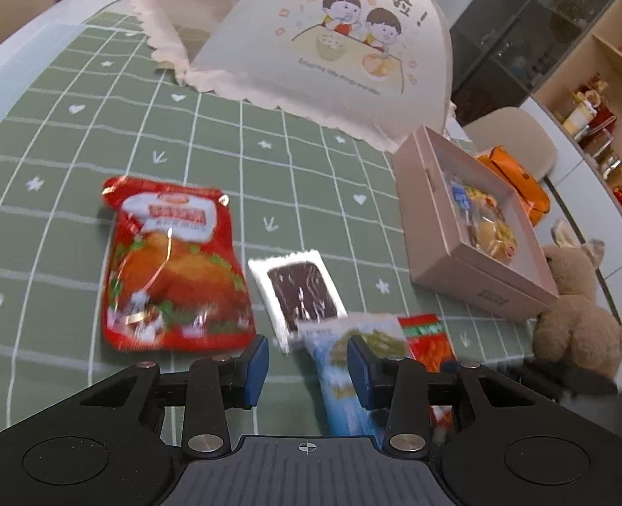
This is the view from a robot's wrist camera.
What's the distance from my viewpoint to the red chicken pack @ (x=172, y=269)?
Somewhere near 0.191 metres.
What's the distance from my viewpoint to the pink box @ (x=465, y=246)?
Somewhere near 0.276 metres.
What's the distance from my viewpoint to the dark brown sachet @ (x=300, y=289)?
Somewhere near 0.252 metres.
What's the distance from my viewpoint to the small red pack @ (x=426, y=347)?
Somewhere near 0.265 metres.
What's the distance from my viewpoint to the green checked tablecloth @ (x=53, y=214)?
Somewhere near 0.189 metres.
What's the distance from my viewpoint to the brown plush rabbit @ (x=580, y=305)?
Somewhere near 0.346 metres.
